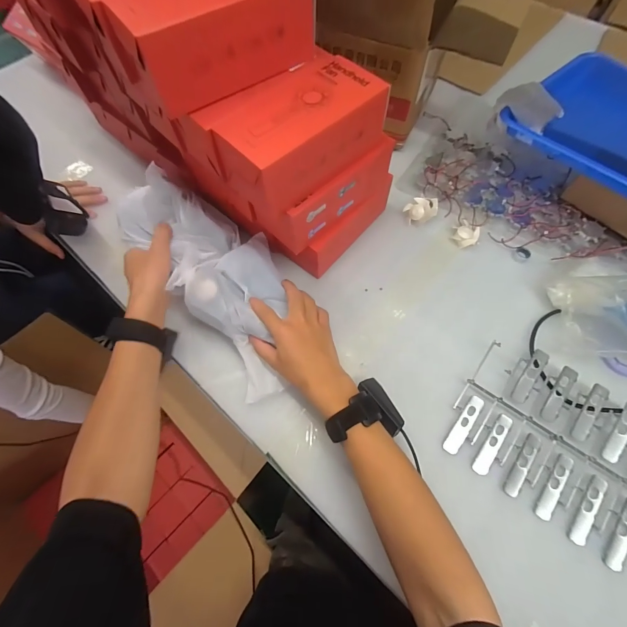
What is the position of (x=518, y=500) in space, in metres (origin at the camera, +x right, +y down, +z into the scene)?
(0.236, 0.215, 0.378)

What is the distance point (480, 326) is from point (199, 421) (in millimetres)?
577

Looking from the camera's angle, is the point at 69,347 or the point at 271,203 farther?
the point at 69,347

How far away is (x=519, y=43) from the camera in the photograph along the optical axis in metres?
0.82

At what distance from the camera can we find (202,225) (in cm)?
49.6

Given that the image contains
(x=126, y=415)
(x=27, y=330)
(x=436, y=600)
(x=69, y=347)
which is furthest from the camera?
(x=69, y=347)

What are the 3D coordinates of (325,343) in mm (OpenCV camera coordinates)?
(14, 37, 405)

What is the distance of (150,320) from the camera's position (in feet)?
1.30

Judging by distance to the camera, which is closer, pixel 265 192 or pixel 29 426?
pixel 265 192

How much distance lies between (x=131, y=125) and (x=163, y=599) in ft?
2.75

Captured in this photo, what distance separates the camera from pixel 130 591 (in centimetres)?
27.8

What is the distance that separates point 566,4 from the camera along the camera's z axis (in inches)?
53.57

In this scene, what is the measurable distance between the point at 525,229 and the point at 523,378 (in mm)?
258

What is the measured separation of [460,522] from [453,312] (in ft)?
0.87

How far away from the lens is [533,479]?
0.38 meters

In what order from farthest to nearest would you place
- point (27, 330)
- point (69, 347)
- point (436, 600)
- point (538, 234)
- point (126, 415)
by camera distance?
point (69, 347) > point (27, 330) > point (538, 234) > point (126, 415) > point (436, 600)

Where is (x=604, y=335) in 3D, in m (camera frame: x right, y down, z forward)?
(0.372, 0.028, 0.419)

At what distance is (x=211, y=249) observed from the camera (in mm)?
465

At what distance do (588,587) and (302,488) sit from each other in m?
0.32

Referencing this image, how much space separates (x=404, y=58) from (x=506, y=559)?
26.27 inches

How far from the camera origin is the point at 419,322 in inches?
18.75

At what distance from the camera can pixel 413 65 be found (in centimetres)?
49.7

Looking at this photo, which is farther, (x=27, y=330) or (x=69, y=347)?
(x=69, y=347)
